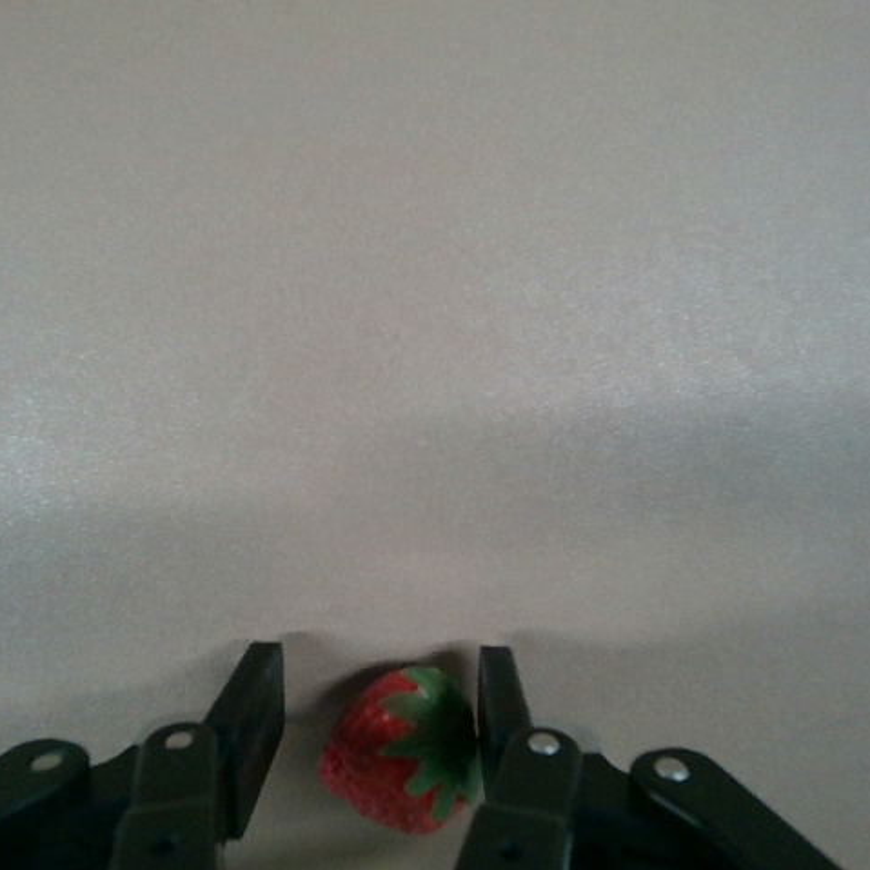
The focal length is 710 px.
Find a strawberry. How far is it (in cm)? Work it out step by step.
Pixel: (400, 758)
Opposite edges: (351, 803), (468, 703)
Span in the image = sqrt((468 - 351)**2 + (803 - 703)**2) = 154 px
Real span ~ 3.1 cm
Distance = focal length * real span / span in the image = 710 * 3.1 / 154 = 14.3 cm
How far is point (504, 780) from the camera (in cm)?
10.5
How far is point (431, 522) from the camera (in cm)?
16.3
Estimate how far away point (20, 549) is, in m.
0.156
